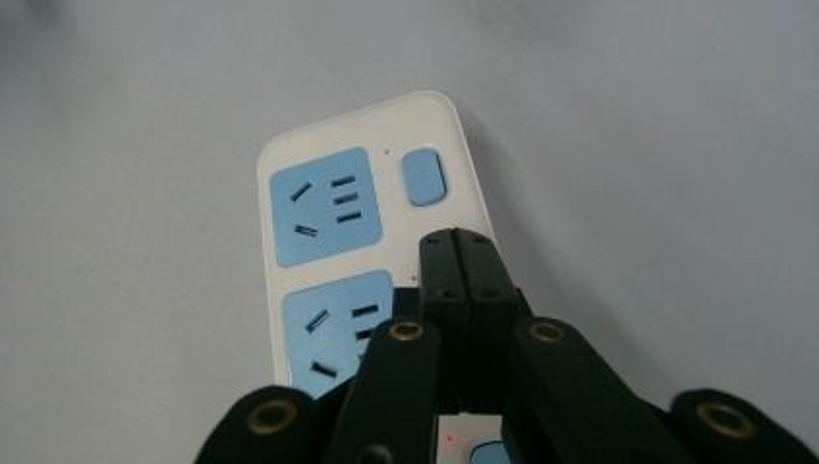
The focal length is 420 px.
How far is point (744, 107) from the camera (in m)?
0.14
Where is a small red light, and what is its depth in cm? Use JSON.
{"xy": [449, 441], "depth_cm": 8.9}
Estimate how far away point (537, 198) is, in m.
0.15
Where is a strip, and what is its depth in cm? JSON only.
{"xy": [319, 232], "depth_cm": 12.8}
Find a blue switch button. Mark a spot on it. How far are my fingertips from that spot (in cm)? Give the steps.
Where the fingertips would meet: pixel (441, 264), depth ≈ 11.2 cm
Blue switch button: pixel (422, 174), depth ≈ 12.6 cm
Ahead = object depth - fingertip depth = 12.6 - 11.2 = 1.4 cm
Right of the fingertips ≈ -0.5 cm
Down from the fingertips ≈ -2.6 cm
Total distance = sqrt(ahead^2 + right^2 + down^2) = sqrt(1.4^2 + (-0.5)^2 + (-2.6)^2) = 3.0 cm
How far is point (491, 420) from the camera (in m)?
0.09
